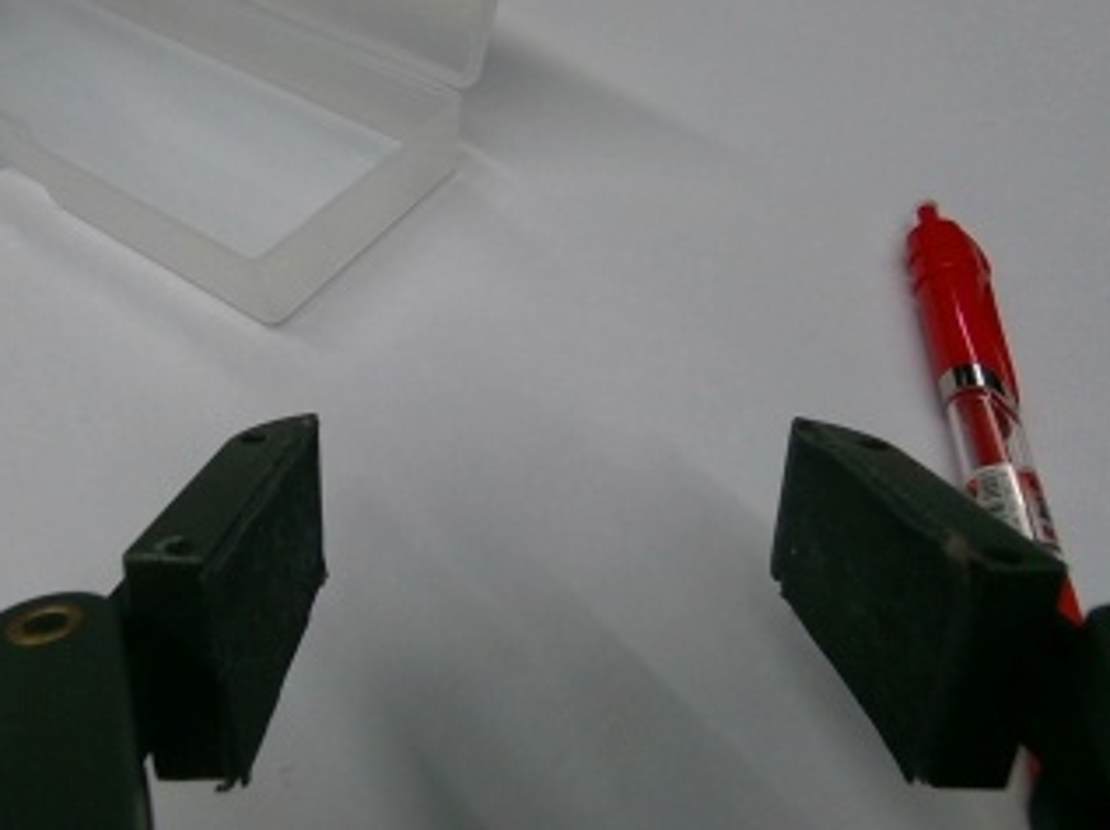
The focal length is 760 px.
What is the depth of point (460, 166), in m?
0.19
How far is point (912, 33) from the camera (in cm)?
23.7
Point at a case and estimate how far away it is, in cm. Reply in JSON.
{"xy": [225, 120], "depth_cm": 20.3}
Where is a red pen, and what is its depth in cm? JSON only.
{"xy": [957, 316], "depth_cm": 15.6}
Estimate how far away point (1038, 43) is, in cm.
23.6
